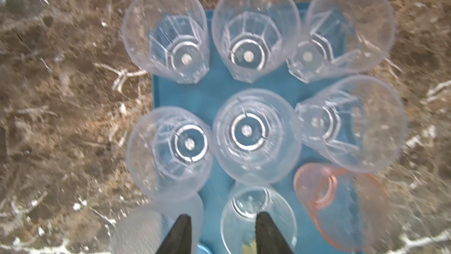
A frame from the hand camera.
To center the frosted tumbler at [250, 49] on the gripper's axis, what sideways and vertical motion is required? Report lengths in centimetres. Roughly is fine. right by 4 centimetres; up by 4 centimetres
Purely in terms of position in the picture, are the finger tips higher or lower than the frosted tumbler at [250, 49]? lower
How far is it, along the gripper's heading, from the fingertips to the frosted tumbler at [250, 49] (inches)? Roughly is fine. 9 inches
